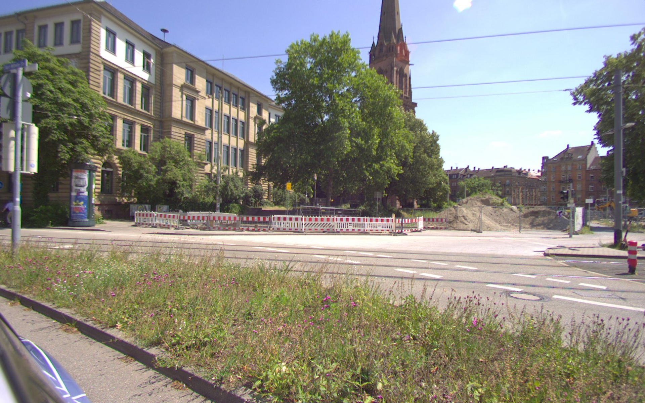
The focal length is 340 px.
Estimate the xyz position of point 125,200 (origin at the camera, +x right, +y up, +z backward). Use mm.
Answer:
(-19809, -28, -34557)

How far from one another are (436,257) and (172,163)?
29.0 m

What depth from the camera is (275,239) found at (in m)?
17.0

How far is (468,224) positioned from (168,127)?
33.9m

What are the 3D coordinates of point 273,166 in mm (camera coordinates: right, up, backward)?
(-5128, 3919, -39286)

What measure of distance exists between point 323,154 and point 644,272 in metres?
33.5

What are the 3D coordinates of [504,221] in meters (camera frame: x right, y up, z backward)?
(20.22, -2.23, -36.32)

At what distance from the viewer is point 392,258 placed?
10489 millimetres

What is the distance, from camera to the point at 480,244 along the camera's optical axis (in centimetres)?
1609

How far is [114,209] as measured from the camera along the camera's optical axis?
33.1m

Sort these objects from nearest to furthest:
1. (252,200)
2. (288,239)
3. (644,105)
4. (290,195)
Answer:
(288,239) < (644,105) < (252,200) < (290,195)

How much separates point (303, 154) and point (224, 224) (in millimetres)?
11988

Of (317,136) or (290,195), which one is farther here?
(290,195)

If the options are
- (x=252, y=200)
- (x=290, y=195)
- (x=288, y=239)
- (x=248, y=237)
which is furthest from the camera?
(x=290, y=195)

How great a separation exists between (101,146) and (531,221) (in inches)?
1566

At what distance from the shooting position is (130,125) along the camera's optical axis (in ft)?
117

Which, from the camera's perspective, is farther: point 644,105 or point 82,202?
point 644,105

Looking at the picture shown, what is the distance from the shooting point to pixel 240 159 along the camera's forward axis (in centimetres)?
5182

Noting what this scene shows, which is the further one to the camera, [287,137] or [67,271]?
[287,137]

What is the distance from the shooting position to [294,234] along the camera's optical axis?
21826 mm

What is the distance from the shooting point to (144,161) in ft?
105

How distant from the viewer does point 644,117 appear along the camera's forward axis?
3100 centimetres

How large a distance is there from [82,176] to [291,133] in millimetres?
18294
